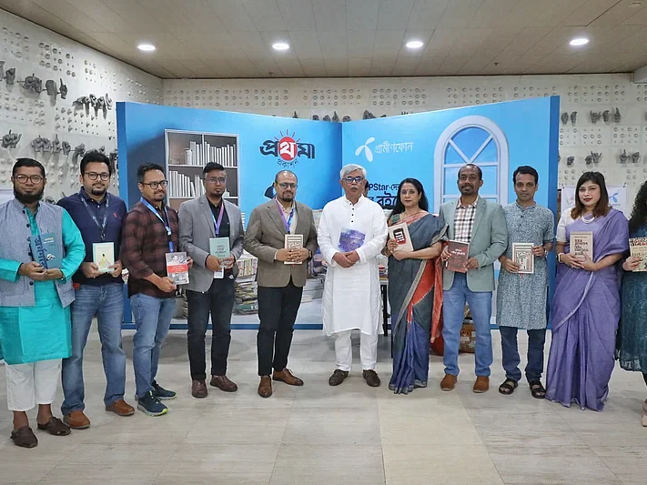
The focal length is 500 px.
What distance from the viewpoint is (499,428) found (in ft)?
10.5

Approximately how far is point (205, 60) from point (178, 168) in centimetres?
251

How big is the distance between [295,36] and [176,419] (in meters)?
4.69

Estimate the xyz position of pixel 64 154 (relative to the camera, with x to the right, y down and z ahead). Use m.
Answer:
(-3.17, -1.08, 6.15)

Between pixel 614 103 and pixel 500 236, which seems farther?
pixel 614 103

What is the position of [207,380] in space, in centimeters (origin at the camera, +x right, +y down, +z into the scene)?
(-96, 115, 417)

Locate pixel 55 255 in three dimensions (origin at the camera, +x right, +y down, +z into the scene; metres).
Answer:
(-1.60, 0.08, 3.01)

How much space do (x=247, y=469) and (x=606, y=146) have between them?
25.5 ft

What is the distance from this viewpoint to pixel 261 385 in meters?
3.82

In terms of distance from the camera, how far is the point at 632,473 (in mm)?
2616

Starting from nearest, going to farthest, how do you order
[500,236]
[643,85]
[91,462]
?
[91,462] → [500,236] → [643,85]

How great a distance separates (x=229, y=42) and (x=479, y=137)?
3.37 metres

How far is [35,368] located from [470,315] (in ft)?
12.7

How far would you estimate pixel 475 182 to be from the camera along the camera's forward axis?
145 inches

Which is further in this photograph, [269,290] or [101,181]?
[269,290]

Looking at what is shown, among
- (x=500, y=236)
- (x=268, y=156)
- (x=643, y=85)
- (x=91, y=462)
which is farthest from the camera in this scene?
(x=643, y=85)

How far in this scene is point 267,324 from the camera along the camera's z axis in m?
3.84

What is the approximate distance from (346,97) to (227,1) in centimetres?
357

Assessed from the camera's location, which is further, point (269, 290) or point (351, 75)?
point (351, 75)

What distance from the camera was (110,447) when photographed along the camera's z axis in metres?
3.00

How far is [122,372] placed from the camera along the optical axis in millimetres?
3482

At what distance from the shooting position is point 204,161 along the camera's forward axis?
18.4 ft

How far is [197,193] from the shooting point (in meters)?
5.70
